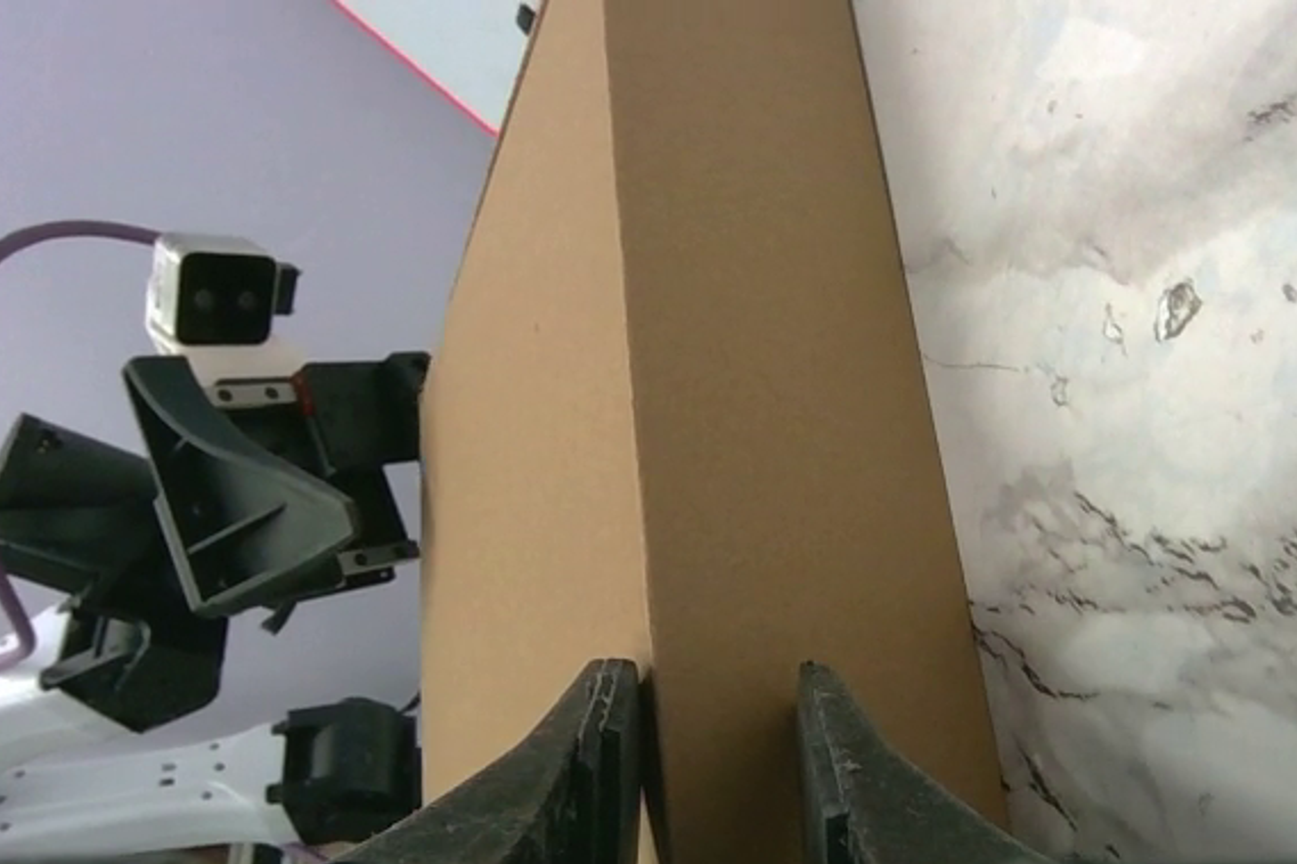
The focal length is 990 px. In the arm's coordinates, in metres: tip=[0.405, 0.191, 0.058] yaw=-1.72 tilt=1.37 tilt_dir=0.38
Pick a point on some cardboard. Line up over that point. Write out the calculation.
Cardboard: pixel (691, 507)
Where the gripper would land: (880, 678)
Error right in the picture ≈ -0.003 m
Error up in the picture ≈ 0.027 m
Picture right, in the arm's axes = (cos(yaw), sin(yaw)) = (cos(-1.72), sin(-1.72)) = (-0.149, -0.989)
Picture up, in the arm's axes = (-sin(yaw), cos(yaw)) = (0.989, -0.149)
Move = error right · picture right + error up · picture up = -0.003 · (-0.149, -0.989) + 0.027 · (0.989, -0.149) = (0.027, -0.001) m
Goal = tip + move = (0.405, 0.191) + (0.027, -0.001) = (0.432, 0.190) m
Length of the move = √(0.027² + (-0.001)²) = 0.027 m
Lined up already (within 0.02 m)? 0.027 ≥ 0.02, so no
